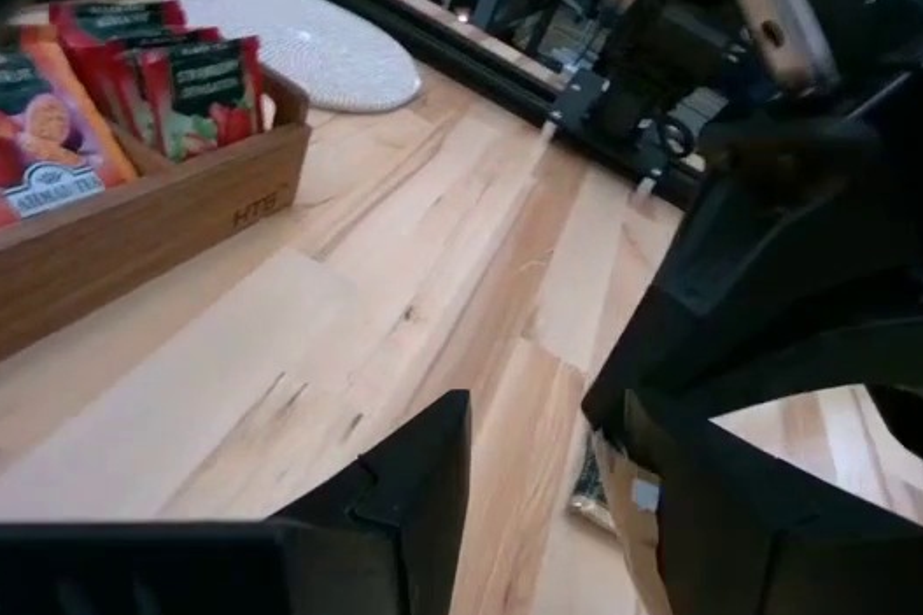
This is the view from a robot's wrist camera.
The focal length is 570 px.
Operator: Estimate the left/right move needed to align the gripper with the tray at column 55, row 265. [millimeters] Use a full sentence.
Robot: In the left-right direction, the tray is displaced from the claw by 165 mm to the left.
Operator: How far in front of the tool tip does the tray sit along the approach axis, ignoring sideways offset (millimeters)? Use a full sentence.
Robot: To be level with the tray, the gripper must still advance 92 mm.
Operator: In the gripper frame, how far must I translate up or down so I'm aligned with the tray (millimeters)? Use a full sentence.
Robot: The vertical component of the tray's offset from the gripper axis, in the wrist image, is 6 mm up.
